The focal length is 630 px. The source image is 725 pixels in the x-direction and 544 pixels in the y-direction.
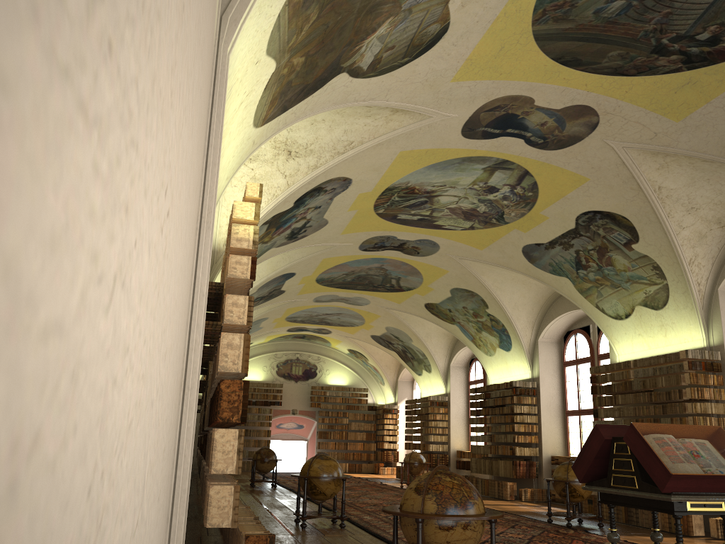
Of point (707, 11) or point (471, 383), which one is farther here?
point (471, 383)

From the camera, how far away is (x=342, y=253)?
19.4 metres

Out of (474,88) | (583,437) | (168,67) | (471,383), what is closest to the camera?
(168,67)

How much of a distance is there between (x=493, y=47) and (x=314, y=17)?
4.04 metres

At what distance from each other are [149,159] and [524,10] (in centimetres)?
856

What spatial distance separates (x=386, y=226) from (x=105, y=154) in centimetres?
1675

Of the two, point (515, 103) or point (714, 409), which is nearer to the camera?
point (515, 103)

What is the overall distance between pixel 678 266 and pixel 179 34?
1481 cm

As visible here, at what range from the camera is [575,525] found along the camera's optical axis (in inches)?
559

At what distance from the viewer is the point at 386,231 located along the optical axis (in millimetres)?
17737

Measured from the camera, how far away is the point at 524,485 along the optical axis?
21.4 meters

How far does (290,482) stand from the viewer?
2502cm

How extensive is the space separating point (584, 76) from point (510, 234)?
6.93m

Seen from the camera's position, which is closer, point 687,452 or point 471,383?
point 687,452

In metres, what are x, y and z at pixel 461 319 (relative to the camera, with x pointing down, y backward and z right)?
(1.31, -23.82, 3.78)

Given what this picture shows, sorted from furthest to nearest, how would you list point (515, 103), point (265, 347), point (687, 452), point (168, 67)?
point (265, 347) → point (515, 103) → point (687, 452) → point (168, 67)

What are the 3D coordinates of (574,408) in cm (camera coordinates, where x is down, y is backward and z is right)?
(407, -2065, 698)

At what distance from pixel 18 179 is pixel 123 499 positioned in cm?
83

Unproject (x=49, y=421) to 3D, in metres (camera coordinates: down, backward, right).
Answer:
(0.10, -0.45, -0.23)

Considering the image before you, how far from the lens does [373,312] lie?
27.8m

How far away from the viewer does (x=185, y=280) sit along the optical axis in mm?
2916

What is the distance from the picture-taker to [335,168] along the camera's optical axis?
1188cm

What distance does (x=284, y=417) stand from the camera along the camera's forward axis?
36.5m
